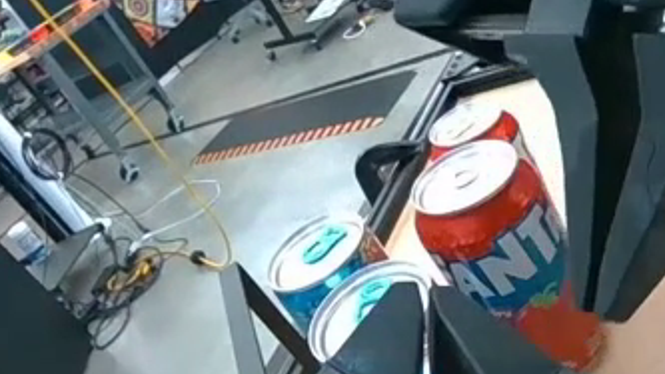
Need the farther of the spot at [288, 161] and the spot at [268, 235] from the camera. -> spot at [288, 161]
How far away from the viewer does the spot at [142, 235] sit, in metres? -> 3.32
Which one's further back, the spot at [572, 83] or the Fanta can located at [490, 241]? -> Fanta can located at [490, 241]
Could you check which is nearer to the camera, the spot at [84, 347] or the spot at [192, 121]? -> spot at [84, 347]
Depth to the spot at [284, 69], please. Measure in metres. -> 4.31
In three-dimensional space, how far apart are the Fanta can located at [490, 241] and the spot at [288, 161], in metres? -> 2.83
what's the real distance the spot at [142, 235] to the spot at [192, 121]
Measure in metres. -> 1.35
Please determine how far apart the spot at [268, 235] and the spot at [572, 83] are. Measure in metres. -> 2.50
